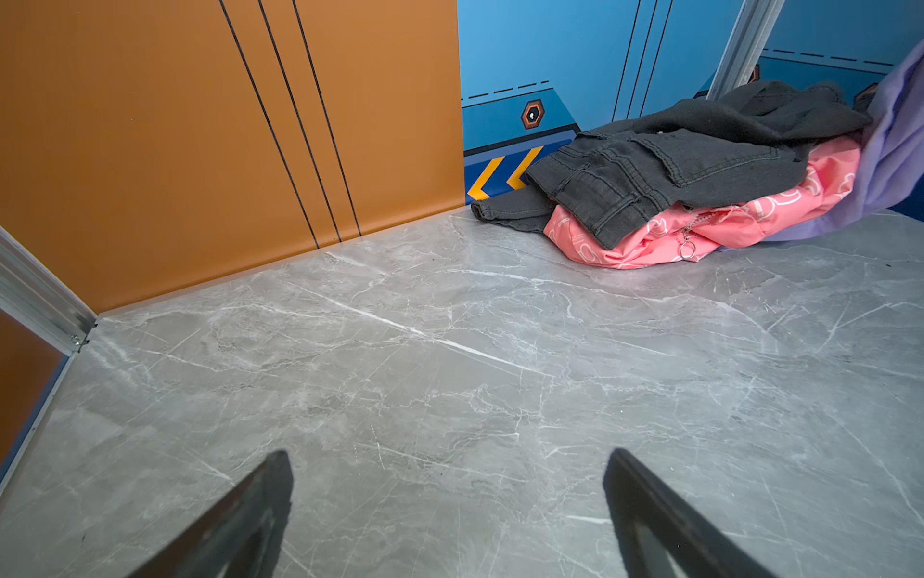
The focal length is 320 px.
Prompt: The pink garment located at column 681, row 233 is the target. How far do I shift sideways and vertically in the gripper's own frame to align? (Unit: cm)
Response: right: 28.4 centimeters, down: 3.8 centimeters

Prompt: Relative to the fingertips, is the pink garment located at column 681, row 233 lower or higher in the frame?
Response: higher

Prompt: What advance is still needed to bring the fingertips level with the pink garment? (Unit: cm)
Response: 31.3 centimeters

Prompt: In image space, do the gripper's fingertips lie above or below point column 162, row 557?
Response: above

